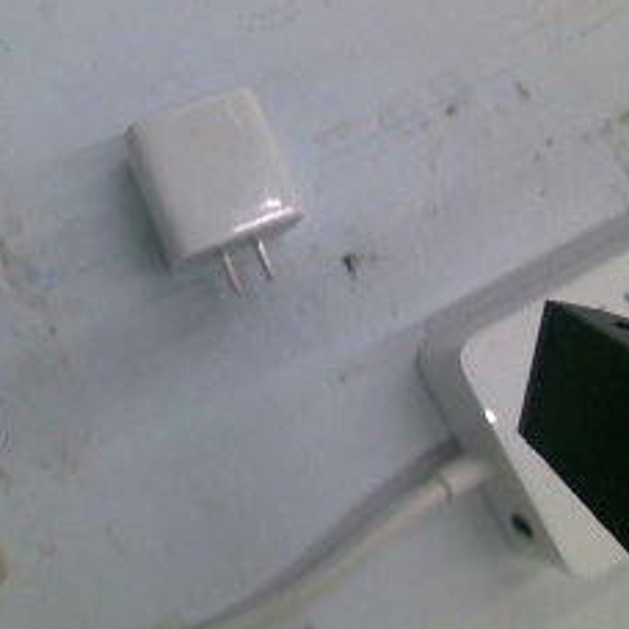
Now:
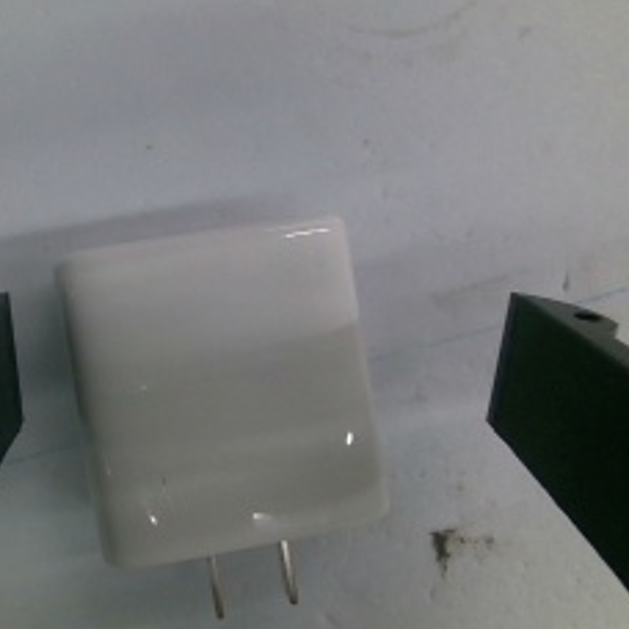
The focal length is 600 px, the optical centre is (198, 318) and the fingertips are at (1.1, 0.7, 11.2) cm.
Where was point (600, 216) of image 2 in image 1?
[389, 84]
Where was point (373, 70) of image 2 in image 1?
[256, 33]
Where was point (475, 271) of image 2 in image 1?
[332, 121]
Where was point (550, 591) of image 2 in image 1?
[412, 279]
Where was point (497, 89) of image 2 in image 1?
[320, 32]
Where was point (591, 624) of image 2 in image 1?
[438, 291]
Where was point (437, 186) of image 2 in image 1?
[301, 82]
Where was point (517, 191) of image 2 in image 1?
[343, 79]
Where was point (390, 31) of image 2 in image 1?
[260, 14]
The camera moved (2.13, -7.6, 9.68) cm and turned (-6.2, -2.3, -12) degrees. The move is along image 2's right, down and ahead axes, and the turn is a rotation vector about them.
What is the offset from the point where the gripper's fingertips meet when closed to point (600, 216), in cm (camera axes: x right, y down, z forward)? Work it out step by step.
Same point in image 1: (389, 84)
Lens distortion: small
Without the rotation = (389, 84) rotated by (6.2, 2.3, 12) degrees = (480, 53)
Disparity in y = 53 − 216 = -163 px
Pixels from centre = 53 − 318 = -265 px
Depth = (focal length × move down − pixels from centre × move ahead) / disparity = (600 × (-7.6) − (-265) × 9.68) / (-163) = (-4560 − (-2565.2)) / (-163) = -1994.8 / (-163) = 12.2 cm
Right of the camera = (x − centre x) × depth / focal length = (600 − 198) × 12.2 / 600 = 8.2 cm
Down from the camera = (y − centre y) × depth / focal length = (216 − 318) × 12.2 / 600 = -2.1 cm
From the fingertips = (right, down, depth) − fingertips = (8.2, -2.1, 12.2) − (1.1, 0.7, 11.2) = (7.1, -2.8, 1.0) cm
Between the fingers? no
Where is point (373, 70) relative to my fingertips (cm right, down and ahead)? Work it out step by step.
Same point in image 1: (256, 33)
Lens distortion: small
Without the rotation = (256, 33) rotated by (6.2, 2.3, 12) degrees = (354, -30)
Disparity in y = -30 − 70 = -100 px
Pixels from centre = -30 − 318 = -348 px
Depth = (focal length × move down − pixels from centre × move ahead) / disparity = (600 × (-7.6) − (-348) × 9.68) / (-100) = (-4560 − (-3368.64)) / (-100) = -1191.36 / (-100) = 11.9 cm
Right of the camera = (x − centre x) × depth / focal length = (373 − 198) × 11.9 / 600 = 3.5 cm
Down from the camera = (y − centre y) × depth / focal length = (70 − 318) × 11.9 / 600 = -4.9 cm
From the fingertips = (right, down, depth) − fingertips = (3.5, -4.9, 11.9) − (1.1, 0.7, 11.2) = (2.4, -5.6, 0.7) cm
Between the fingers? no
